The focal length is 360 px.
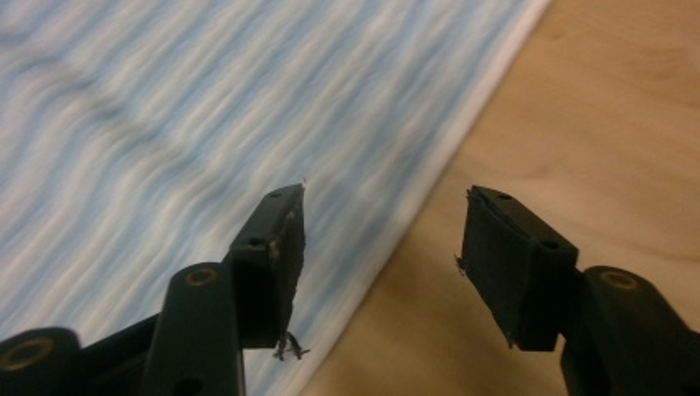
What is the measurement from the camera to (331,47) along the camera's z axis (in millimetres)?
152

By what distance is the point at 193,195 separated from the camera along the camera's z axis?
0.139 m

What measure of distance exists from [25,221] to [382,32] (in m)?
0.160

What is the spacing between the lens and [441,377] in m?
0.127

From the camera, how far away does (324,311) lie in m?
0.131

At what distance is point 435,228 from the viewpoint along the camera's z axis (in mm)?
137

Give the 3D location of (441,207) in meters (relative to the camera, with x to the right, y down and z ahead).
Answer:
(0.036, 0.004, 0.139)

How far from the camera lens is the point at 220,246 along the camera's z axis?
135mm

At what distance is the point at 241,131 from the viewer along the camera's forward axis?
0.144m

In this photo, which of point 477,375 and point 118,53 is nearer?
point 477,375

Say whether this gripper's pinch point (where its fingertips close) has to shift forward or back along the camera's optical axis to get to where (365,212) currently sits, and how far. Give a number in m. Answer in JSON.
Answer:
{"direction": "forward", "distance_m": 0.026}

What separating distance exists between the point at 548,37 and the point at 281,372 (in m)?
0.173

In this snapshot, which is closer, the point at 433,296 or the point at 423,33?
the point at 433,296

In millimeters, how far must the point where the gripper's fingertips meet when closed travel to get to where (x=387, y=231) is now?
26

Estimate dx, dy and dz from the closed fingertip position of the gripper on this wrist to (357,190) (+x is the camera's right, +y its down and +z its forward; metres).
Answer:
(-0.006, -0.009, 0.027)

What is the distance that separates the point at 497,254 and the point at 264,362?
9.0 cm

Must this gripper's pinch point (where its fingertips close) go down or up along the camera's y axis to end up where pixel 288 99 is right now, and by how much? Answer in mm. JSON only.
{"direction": "up", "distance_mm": 47}

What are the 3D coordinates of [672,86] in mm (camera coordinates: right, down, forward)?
(136, -47, 150)

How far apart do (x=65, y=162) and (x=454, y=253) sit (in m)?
0.157

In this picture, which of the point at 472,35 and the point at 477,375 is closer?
the point at 477,375

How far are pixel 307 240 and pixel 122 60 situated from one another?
11.0 centimetres

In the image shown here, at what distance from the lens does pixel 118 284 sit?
132 mm

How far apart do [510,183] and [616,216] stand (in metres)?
0.043

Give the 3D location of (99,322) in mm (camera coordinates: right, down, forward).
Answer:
(-91, 45, 129)

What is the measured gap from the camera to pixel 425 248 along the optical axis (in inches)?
5.34
